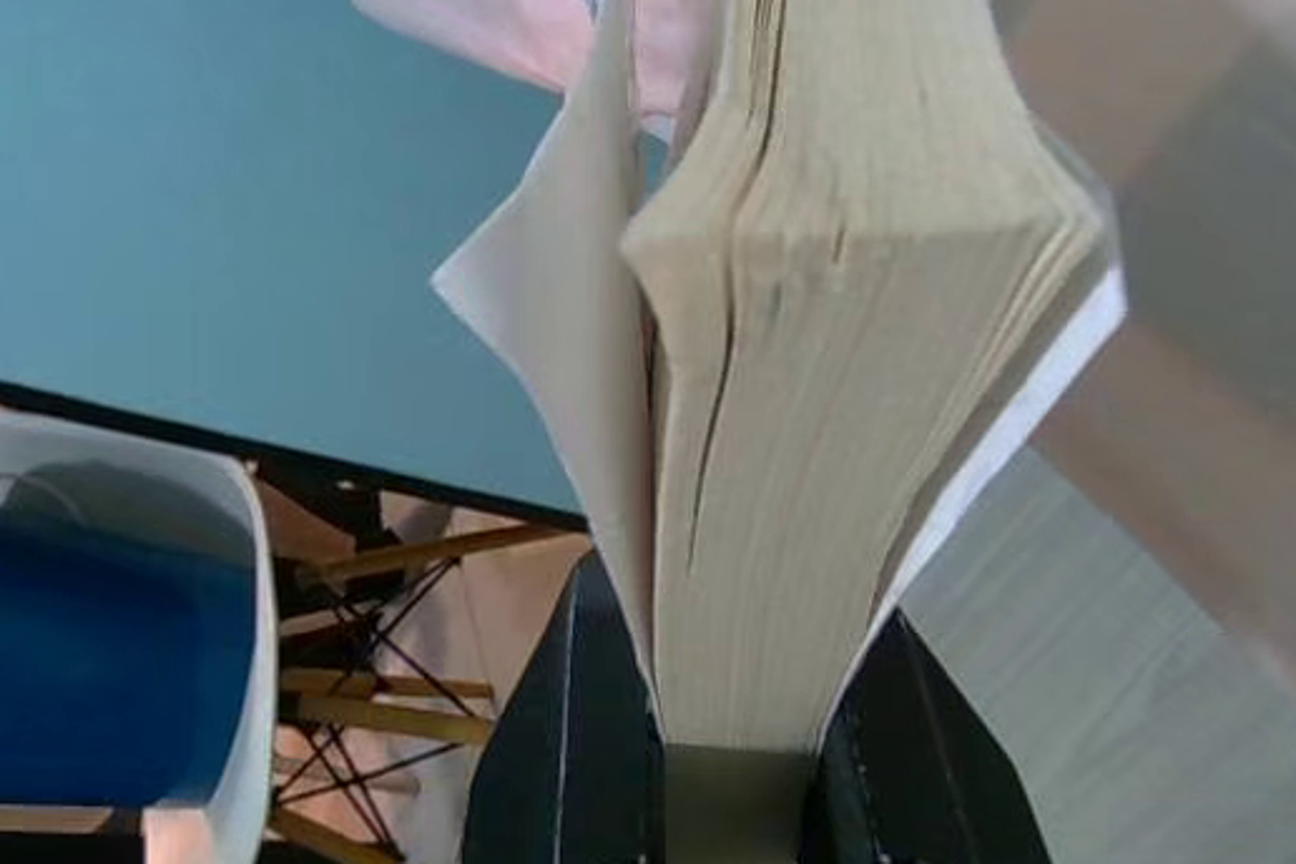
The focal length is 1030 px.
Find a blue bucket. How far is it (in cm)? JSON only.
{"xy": [18, 676], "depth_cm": 86.7}
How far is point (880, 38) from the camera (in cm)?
6.3
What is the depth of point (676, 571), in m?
0.065
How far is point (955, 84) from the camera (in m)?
0.061
